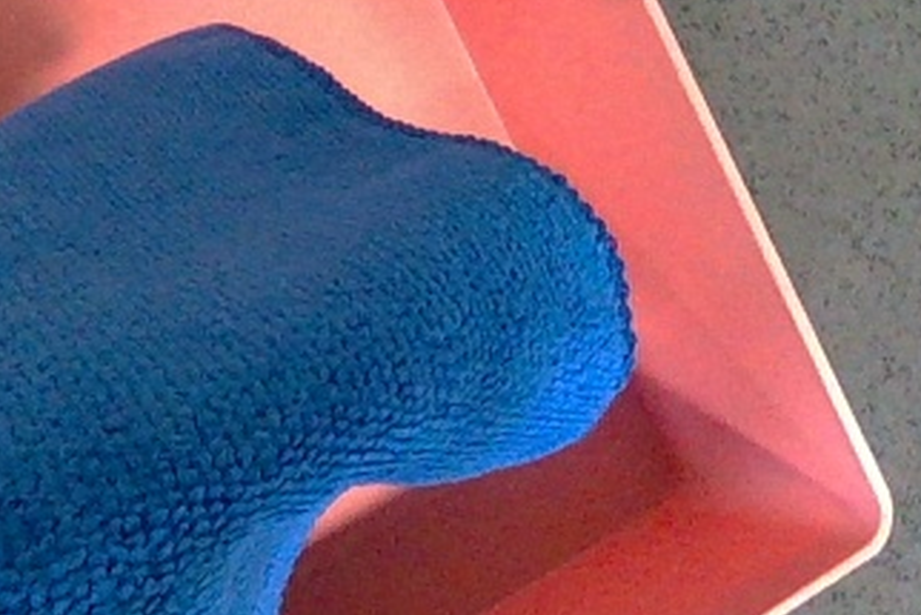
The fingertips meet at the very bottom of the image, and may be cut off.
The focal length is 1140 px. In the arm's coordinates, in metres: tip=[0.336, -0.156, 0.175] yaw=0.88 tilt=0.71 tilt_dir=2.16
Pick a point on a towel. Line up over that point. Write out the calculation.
Towel: at (90, 467)
Where the gripper would land: (219, 531)
Error right in the image ≈ -0.036 m
Error up in the image ≈ 0.011 m
Image right, in the arm's axes = (cos(yaw), sin(yaw)) = (cos(0.88), sin(0.88)) = (0.637, 0.771)
Image up, in the arm's axes = (-sin(yaw), cos(yaw)) = (-0.771, 0.637)
Move = error right × image right + error up × image up = -0.036 × (0.637, 0.771) + 0.011 × (-0.771, 0.637) = (-0.031, -0.021) m
Goal = tip + move = (0.336, -0.156) + (-0.031, -0.021) = (0.305, -0.177) m
Length of the move = √((-0.031)² + (-0.021)²) = 0.037 m
Lined up before moving (within 0.02 m)? 0.037 ≥ 0.02, so no
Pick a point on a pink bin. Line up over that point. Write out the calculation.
Pink bin: at (633, 184)
Where the gripper would land: (219, 531)
Error right in the image ≈ 0.108 m
Error up in the image ≈ 0.102 m
Image right, in the arm's axes = (cos(yaw), sin(yaw)) = (cos(0.88), sin(0.88)) = (0.637, 0.771)
Image up, in the arm's axes = (-sin(yaw), cos(yaw)) = (-0.771, 0.637)
Move = error right × image right + error up × image up = 0.108 × (0.637, 0.771) + 0.102 × (-0.771, 0.637) = (-0.010, 0.148) m
Goal = tip + move = (0.336, -0.156) + (-0.010, 0.148) = (0.326, -0.008) m
Length of the move = √((-0.010)² + 0.148²) = 0.148 m
Lined up before moving (within 0.02 m)? 0.148 ≥ 0.02, so no
